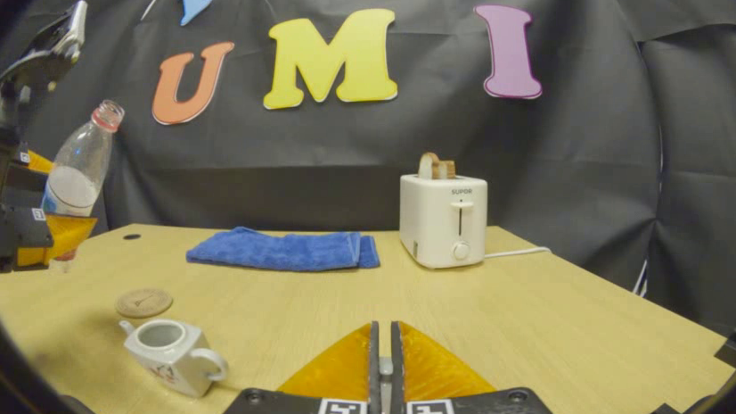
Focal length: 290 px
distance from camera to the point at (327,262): 0.499 m
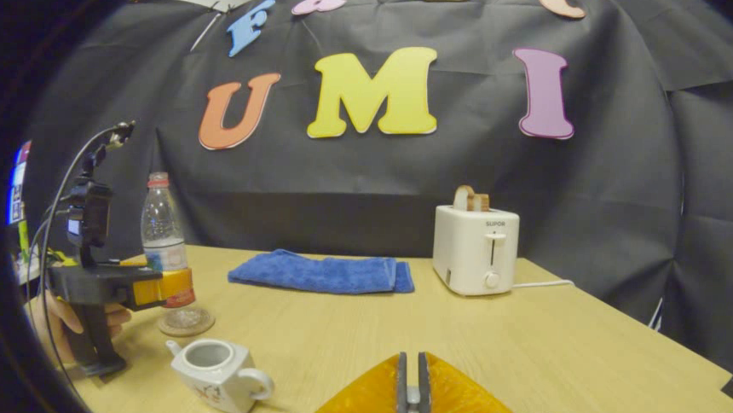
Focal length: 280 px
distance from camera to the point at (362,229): 0.770 m
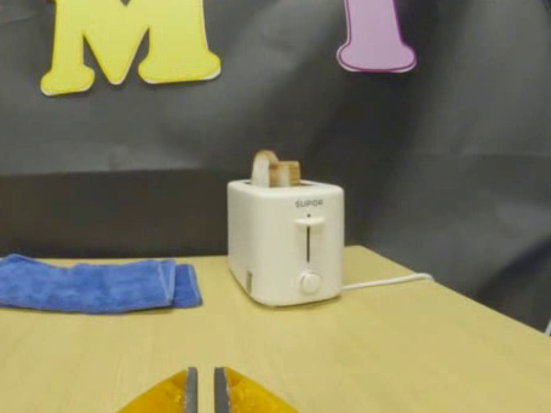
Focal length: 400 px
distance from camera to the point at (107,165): 0.692 m
